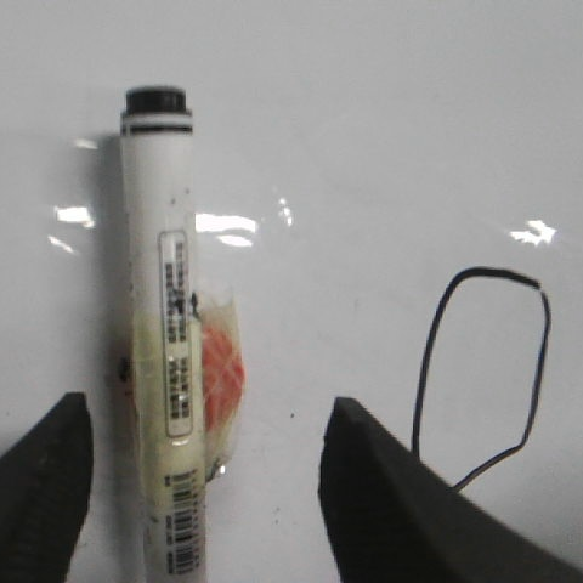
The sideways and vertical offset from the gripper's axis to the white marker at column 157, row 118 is 1.0cm left and 5.8cm up.
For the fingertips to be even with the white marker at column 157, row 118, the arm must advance 1.8cm.
